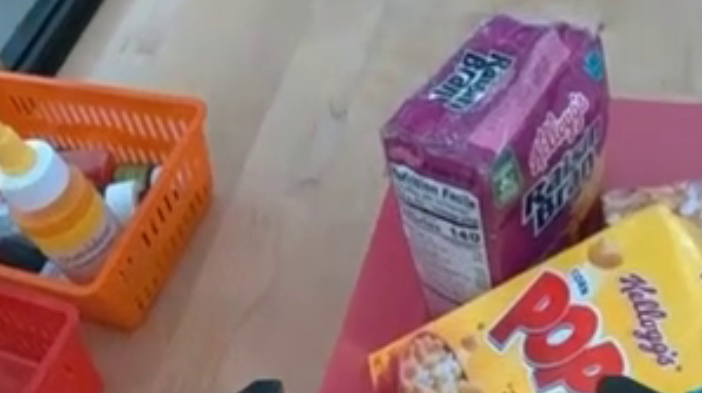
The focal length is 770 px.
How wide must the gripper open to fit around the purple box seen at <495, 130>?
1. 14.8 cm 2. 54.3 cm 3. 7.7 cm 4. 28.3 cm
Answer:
3
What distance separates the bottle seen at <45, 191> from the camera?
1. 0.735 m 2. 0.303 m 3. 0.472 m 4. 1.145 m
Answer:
2
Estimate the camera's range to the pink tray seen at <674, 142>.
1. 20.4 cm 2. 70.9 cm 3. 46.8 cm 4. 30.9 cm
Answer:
4
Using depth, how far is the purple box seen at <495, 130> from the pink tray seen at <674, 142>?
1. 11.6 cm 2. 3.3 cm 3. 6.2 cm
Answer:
1
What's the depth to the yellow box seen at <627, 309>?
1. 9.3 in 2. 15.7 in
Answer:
1
